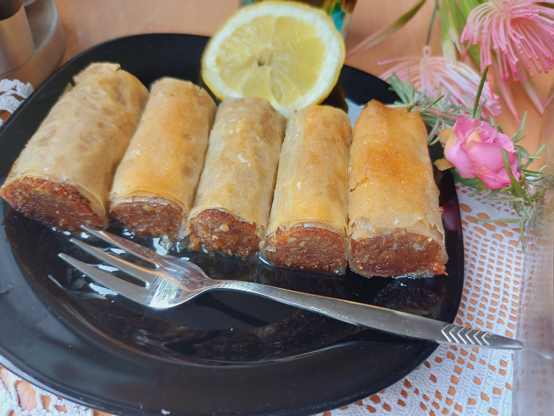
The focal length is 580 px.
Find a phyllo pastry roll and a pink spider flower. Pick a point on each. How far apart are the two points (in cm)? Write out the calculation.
Phyllo pastry roll: pixel (393, 195), depth ≈ 19.4 cm
Pink spider flower: pixel (444, 80), depth ≈ 27.0 cm
Difference in the image plane ≈ 6.7 cm
Depth difference = 27.0 − 19.4 = 7.6 cm
Straight-line distance = √(difference in the image plane² + depth difference²) = √(6.7² + 7.6²) = 10.1 cm
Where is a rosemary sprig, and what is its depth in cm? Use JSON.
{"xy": [448, 117], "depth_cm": 22.8}
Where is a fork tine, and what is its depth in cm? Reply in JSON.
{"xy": [108, 280], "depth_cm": 18.7}
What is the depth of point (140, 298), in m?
0.186
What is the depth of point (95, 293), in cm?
18.9
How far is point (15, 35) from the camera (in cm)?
23.2
